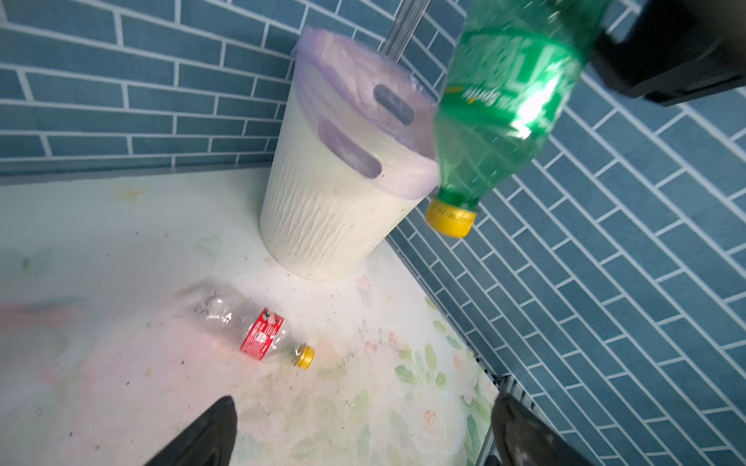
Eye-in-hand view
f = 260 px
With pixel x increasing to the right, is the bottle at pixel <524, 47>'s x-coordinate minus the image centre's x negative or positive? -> positive
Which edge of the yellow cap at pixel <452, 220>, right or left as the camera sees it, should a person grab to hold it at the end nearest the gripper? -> left
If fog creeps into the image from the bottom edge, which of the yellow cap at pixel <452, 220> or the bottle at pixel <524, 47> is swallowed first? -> the yellow cap
